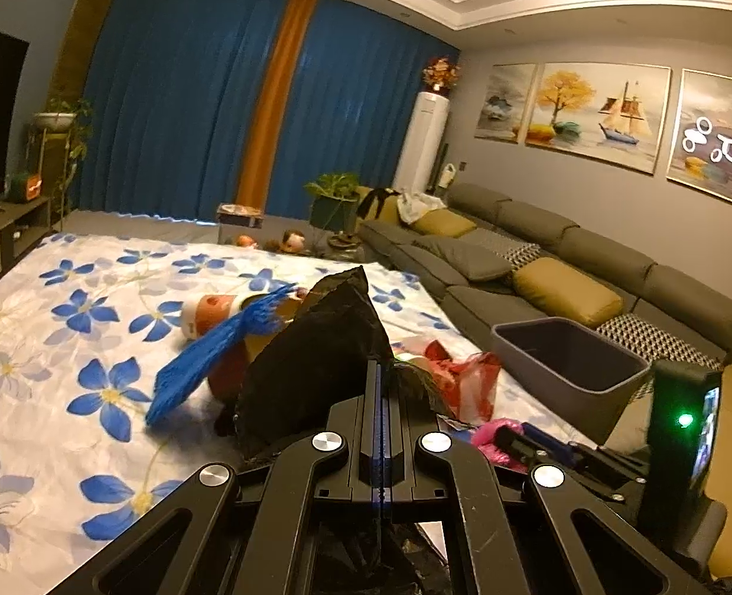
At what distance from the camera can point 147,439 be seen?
24.6 cm

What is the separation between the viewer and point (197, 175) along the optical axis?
2870mm

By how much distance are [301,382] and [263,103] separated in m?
3.350

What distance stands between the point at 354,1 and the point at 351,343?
3822mm

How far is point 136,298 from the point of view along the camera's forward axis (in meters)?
0.434

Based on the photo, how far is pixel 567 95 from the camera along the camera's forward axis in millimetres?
2124

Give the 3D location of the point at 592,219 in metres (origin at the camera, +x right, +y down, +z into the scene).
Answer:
(1.514, -0.515, 2.030)

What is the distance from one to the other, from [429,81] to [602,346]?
3.476m

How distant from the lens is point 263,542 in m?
0.052

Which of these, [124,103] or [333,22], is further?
[333,22]

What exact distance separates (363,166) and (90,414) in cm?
352.6

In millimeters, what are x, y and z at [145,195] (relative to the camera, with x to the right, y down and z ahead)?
(-2009, -897, 2729)

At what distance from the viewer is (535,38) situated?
229.3cm

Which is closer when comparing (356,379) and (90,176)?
(356,379)

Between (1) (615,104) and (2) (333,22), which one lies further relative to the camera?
(2) (333,22)

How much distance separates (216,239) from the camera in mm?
2662

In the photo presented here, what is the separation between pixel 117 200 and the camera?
2.622 meters

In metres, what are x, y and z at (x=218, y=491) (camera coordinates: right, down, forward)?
(-0.032, 0.041, 0.064)

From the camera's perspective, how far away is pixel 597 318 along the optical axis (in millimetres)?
1532

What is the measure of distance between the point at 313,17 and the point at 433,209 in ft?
7.213

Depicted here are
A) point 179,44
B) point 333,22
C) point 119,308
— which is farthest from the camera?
point 333,22

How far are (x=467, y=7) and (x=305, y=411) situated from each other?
12.330ft

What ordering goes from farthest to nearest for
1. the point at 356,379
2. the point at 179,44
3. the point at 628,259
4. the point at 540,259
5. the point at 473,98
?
the point at 473,98 → the point at 179,44 → the point at 540,259 → the point at 628,259 → the point at 356,379
